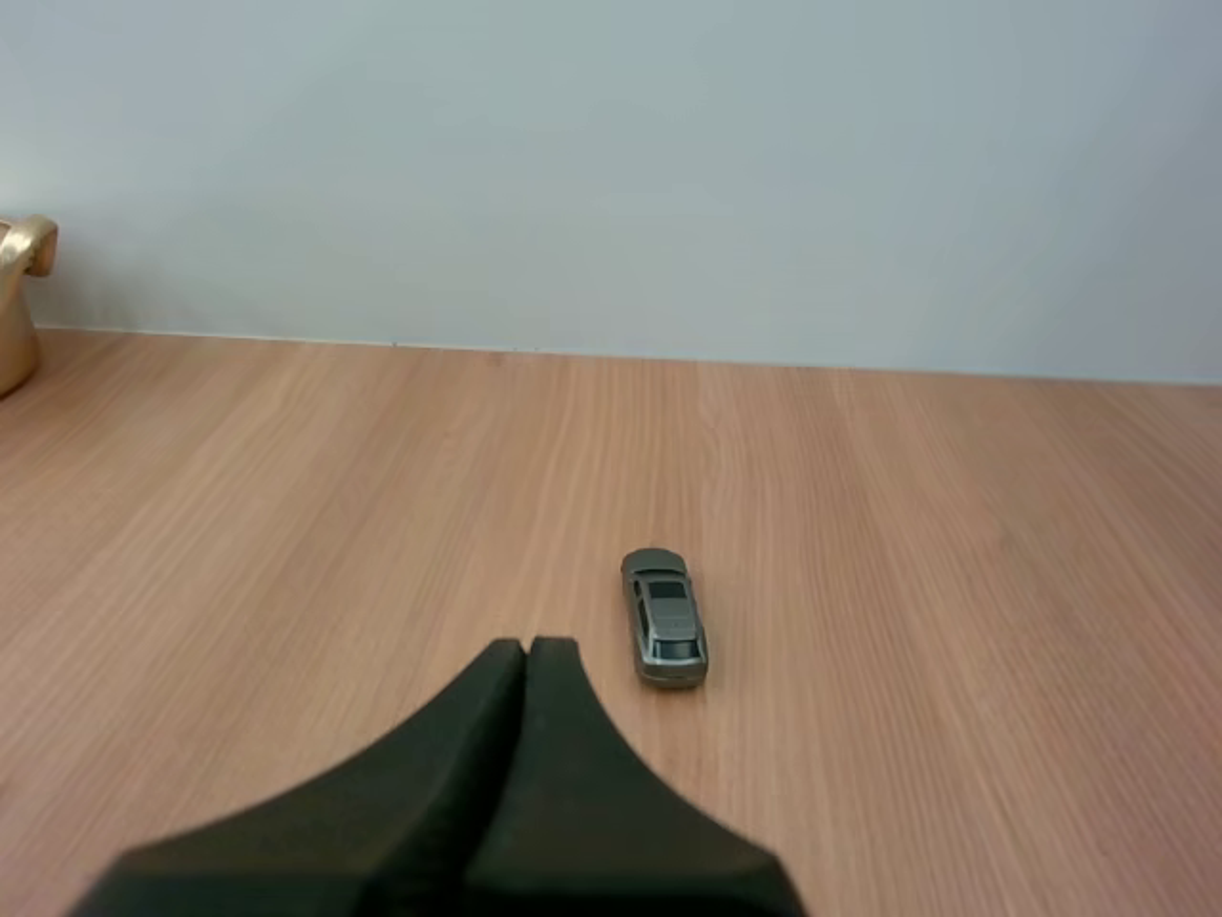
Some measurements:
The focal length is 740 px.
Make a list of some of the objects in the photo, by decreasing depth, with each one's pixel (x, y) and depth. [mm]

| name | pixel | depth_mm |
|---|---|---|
| gold pot | [27, 245] | 392 |
| gray toy car | [671, 650] | 263 |

